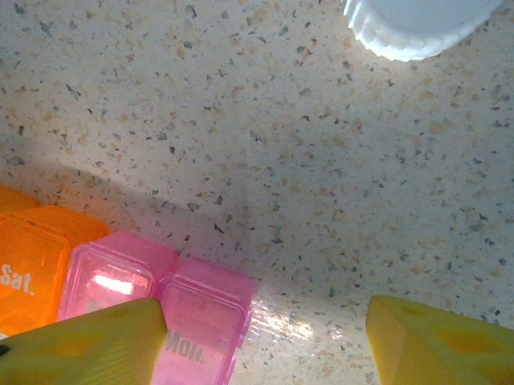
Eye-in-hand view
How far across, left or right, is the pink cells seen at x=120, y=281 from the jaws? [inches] 1.7 in to the left
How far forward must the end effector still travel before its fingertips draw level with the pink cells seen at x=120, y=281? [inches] approx. 0.2 in
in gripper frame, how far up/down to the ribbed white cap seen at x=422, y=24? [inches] 3.0 in up
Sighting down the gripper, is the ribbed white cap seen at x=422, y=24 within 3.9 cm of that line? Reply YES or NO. NO
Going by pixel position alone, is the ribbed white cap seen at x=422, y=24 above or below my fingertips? above
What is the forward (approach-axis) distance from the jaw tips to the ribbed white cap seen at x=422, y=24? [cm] approx. 2.5 cm
